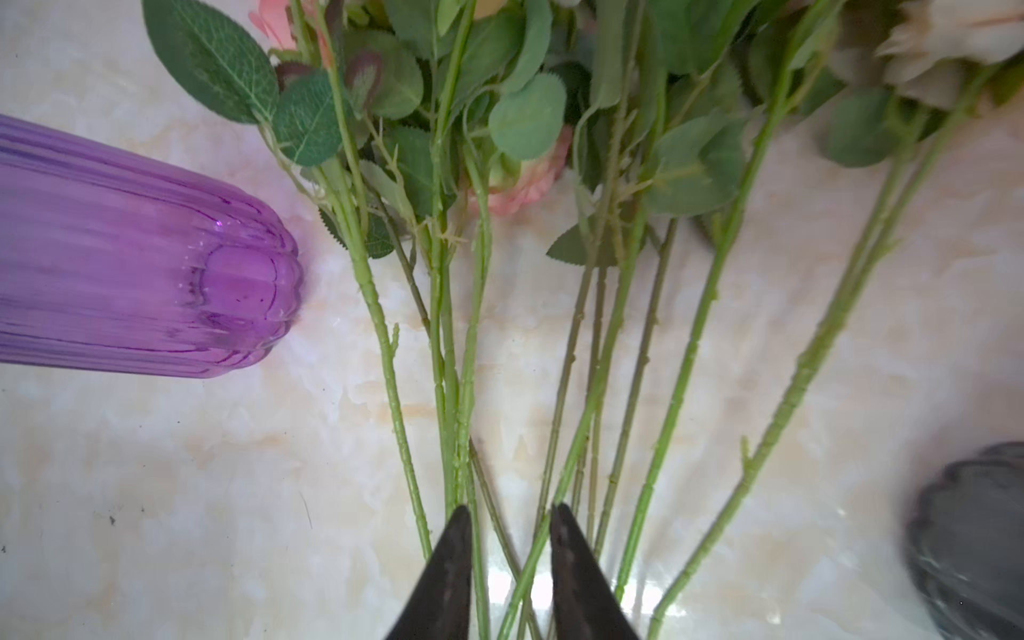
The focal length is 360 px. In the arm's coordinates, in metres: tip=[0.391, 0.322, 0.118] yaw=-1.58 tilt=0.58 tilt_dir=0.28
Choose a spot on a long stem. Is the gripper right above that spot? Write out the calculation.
Long stem: at (624, 438)
Where the gripper would land: (540, 437)
Offset right in the picture ≈ 0.044 m
Offset up in the picture ≈ 0.000 m
Picture right, in the arm's axes = (cos(yaw), sin(yaw)) = (cos(-1.58), sin(-1.58)) = (-0.009, -1.000)
Picture up, in the arm's axes = (-sin(yaw), cos(yaw)) = (1.000, -0.009)
Move = offset right × picture right + offset up × picture up = 0.044 × (-0.009, -1.000) + 0.000 × (1.000, -0.009) = (0.000, -0.044) m
New position = tip + move = (0.391, 0.322) + (0.000, -0.044) = (0.391, 0.278) m
Distance to move = √(0.000² + (-0.044)²) = 0.044 m
Lined up (within 0.02 m)? 0.044 ≥ 0.02, so no
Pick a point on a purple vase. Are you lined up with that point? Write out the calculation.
Purple vase: at (151, 272)
Where the gripper would land: (540, 437)
Offset right in the picture ≈ -0.152 m
Offset up in the picture ≈ 0.075 m
Picture right, in the arm's axes = (cos(yaw), sin(yaw)) = (cos(-1.58), sin(-1.58)) = (-0.009, -1.000)
Picture up, in the arm's axes = (-sin(yaw), cos(yaw)) = (1.000, -0.009)
Move = offset right × picture right + offset up × picture up = -0.152 × (-0.009, -1.000) + 0.075 × (1.000, -0.009) = (0.076, 0.151) m
New position = tip + move = (0.391, 0.322) + (0.076, 0.151) = (0.467, 0.473) m
Distance to move = √(0.076² + 0.151²) = 0.169 m
Lined up (within 0.02 m)? 0.169 ≥ 0.02, so no
